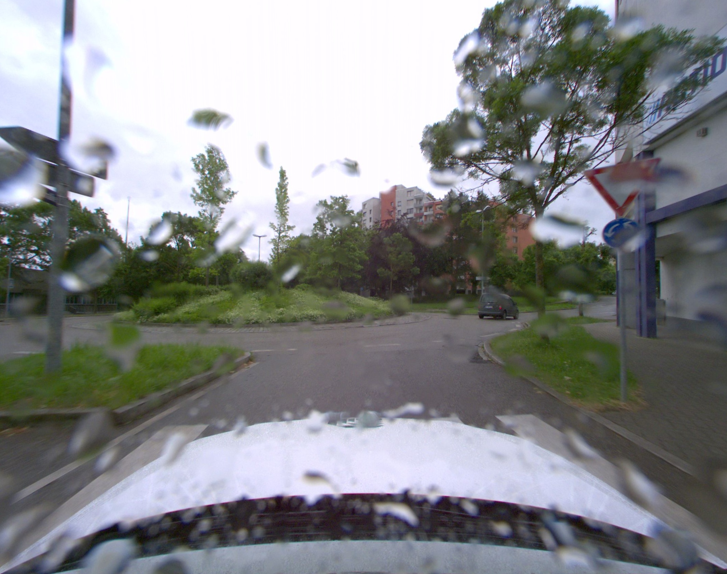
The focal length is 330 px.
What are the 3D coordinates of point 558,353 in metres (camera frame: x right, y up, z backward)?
(4.43, -1.51, -7.74)

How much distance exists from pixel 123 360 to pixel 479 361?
23.3ft

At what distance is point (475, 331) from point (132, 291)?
43.1 m

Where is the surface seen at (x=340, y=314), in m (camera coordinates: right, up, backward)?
(-1.29, -1.43, -17.45)

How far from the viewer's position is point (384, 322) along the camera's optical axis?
1727 centimetres

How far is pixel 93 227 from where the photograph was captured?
29.0 metres

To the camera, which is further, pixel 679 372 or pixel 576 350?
pixel 576 350

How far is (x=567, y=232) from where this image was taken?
16.5 ft

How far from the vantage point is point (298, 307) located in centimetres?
1821

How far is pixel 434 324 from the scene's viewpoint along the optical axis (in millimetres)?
17061

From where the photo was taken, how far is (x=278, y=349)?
29.1ft

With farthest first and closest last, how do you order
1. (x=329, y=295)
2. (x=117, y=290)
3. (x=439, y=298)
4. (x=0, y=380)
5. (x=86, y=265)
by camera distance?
1. (x=439, y=298)
2. (x=117, y=290)
3. (x=86, y=265)
4. (x=329, y=295)
5. (x=0, y=380)

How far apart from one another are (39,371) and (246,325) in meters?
10.6

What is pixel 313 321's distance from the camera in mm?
16487

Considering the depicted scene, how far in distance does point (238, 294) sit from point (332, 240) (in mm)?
8175

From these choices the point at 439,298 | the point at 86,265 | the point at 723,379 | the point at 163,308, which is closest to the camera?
the point at 723,379

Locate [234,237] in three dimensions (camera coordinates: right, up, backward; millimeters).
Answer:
(-10934, 4096, -27528)

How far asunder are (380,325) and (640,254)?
35.1ft

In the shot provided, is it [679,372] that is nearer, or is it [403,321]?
[679,372]

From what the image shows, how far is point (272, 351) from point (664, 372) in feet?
27.4

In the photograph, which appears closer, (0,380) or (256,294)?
(0,380)

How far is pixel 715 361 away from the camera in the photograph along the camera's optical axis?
7.93 meters

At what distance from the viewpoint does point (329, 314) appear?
672 inches
